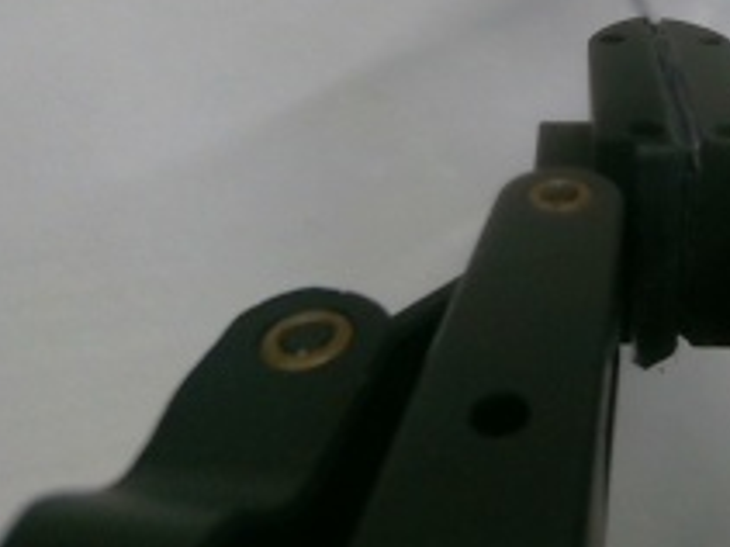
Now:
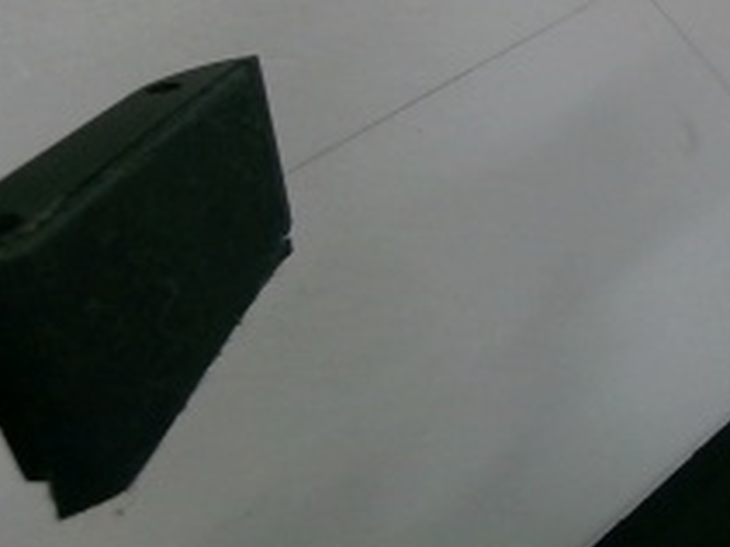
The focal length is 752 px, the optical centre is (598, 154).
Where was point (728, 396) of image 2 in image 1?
out of view
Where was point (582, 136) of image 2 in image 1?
out of view
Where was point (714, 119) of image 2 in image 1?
out of view
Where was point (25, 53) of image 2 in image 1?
out of view
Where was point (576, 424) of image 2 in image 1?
out of view
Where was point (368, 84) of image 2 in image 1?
out of view
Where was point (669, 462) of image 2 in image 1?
out of view
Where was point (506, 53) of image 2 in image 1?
out of view
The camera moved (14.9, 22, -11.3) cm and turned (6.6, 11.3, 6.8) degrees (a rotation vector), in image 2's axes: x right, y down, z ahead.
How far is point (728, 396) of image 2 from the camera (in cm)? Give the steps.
Match in image 1: out of view, so can't triangulate
Depth ≈ 17.3 cm
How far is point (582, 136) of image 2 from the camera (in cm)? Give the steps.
Match in image 1: out of view, so can't triangulate
Depth ≈ 19.3 cm
